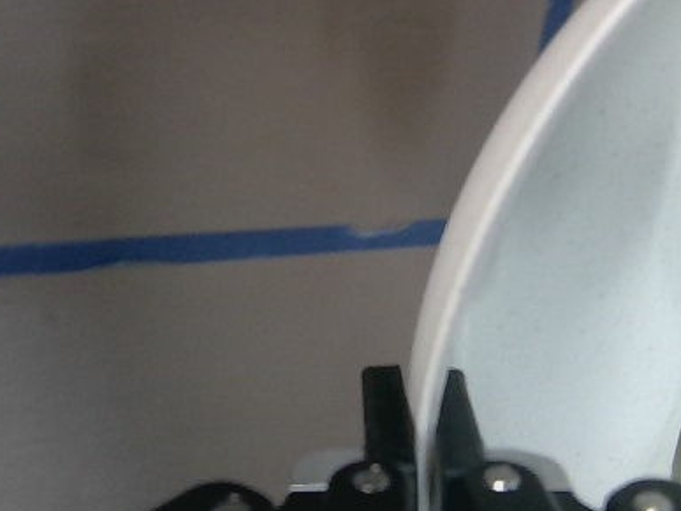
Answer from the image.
Question: Is pixel column 572, row 249 in front of pixel column 37, row 300, as seen from the camera? (Y/N)
Answer: Y

Question: how far is it pixel column 37, row 300 to pixel column 328, row 390
In mm, please. Digits only.
Answer: 104

Question: Pixel column 277, row 270 closer than 500 millimeters to the lens? (Y/N)
Answer: Y

Question: Can you tell me which is farther away, pixel column 409, row 39 or pixel column 659, row 178?
Answer: pixel column 409, row 39

Question: I need to know if pixel column 124, row 83 is closer than 400 millimeters to the camera. (Y/N)
Answer: Y

